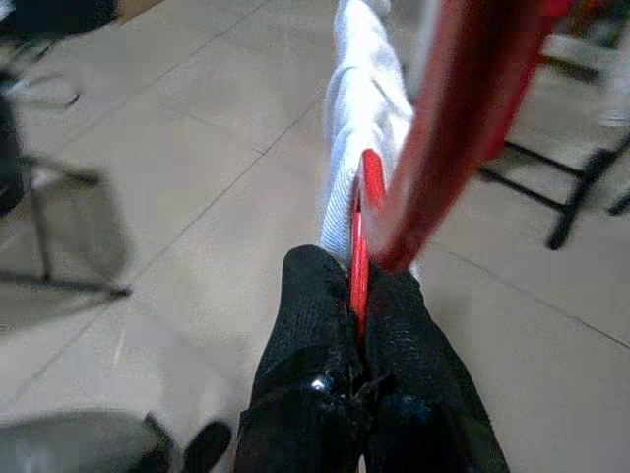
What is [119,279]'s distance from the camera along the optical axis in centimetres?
100.3

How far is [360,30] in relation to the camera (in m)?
0.175

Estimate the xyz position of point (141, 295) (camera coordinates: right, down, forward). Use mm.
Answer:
(-418, 154, 974)

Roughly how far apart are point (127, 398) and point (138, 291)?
0.248 metres

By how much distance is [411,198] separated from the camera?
6.4 centimetres

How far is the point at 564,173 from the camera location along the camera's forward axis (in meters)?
1.059

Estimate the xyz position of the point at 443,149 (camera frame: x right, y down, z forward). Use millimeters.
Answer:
(20, -13, 62)

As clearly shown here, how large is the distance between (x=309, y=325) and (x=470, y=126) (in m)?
0.040

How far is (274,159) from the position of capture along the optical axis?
1153 millimetres

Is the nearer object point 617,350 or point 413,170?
point 413,170

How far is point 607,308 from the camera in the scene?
2.841ft

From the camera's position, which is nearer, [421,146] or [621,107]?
[421,146]

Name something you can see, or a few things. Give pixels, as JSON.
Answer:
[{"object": "thin red bar", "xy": [366, 227]}]

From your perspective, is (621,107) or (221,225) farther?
(221,225)

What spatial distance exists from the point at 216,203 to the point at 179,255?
173mm

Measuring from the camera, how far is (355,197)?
0.095m

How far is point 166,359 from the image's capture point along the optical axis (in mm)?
884

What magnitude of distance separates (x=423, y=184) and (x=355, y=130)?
5.8 cm
